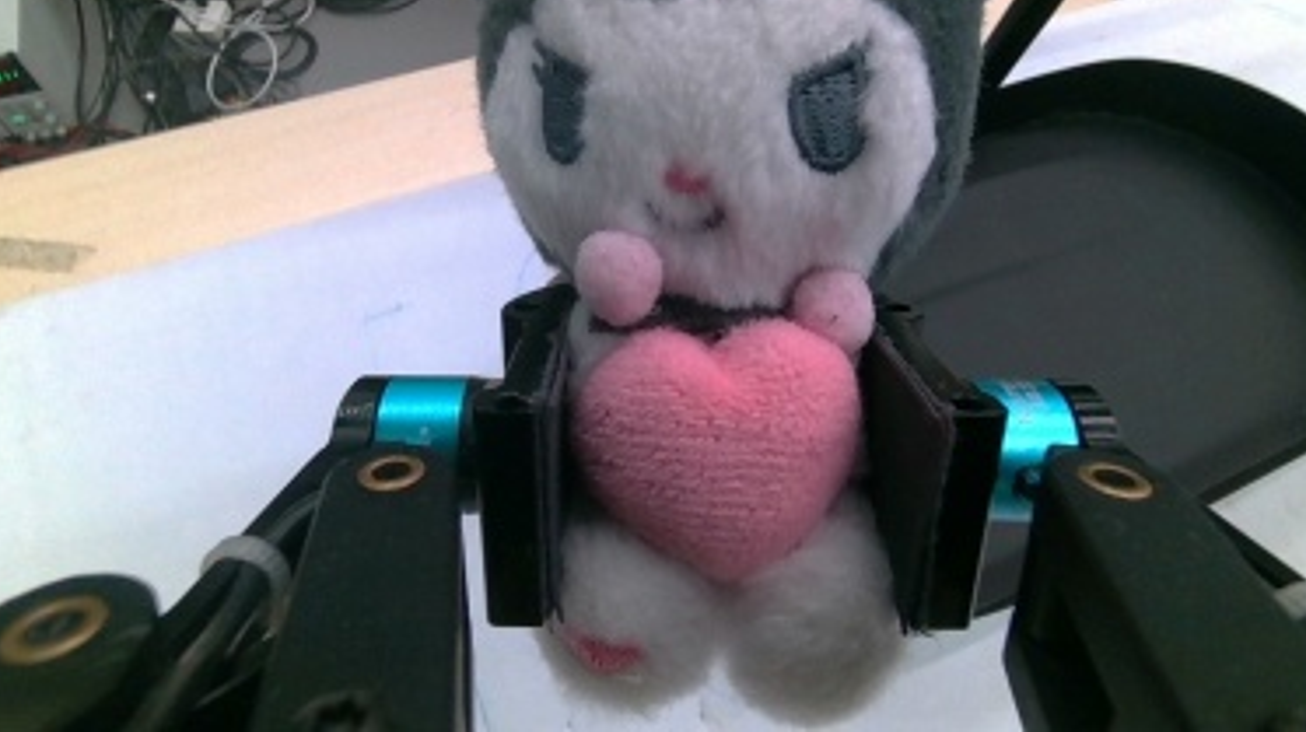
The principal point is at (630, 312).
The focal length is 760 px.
1. What is the position of the pink heart expressed in the camera frame? Axes: x forward, y left, z up. Answer in inches.
2.7, -0.3, -0.4
2. Find the small plush doll in the camera frame (x forward, y left, z up) and report its coordinates in inches.
2.4, -0.3, 0.9
